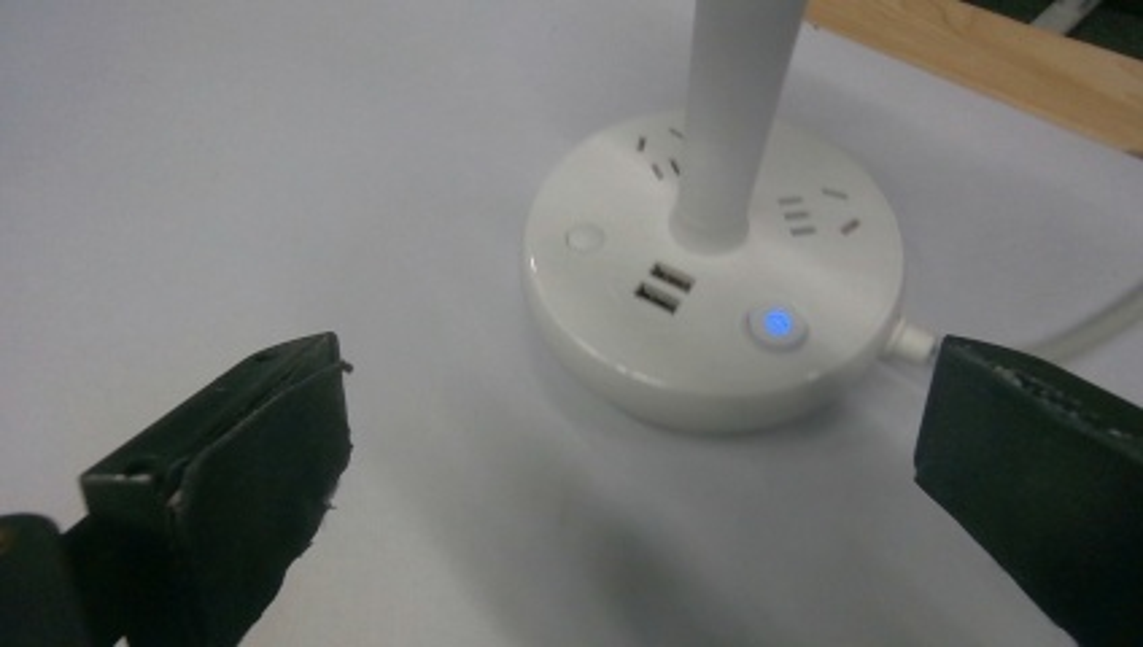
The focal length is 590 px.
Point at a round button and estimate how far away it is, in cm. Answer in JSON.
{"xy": [775, 324], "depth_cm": 16.1}
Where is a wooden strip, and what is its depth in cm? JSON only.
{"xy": [1058, 76], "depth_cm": 28.1}
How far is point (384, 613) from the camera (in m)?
0.157
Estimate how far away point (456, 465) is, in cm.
17.7
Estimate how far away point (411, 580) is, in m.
0.161
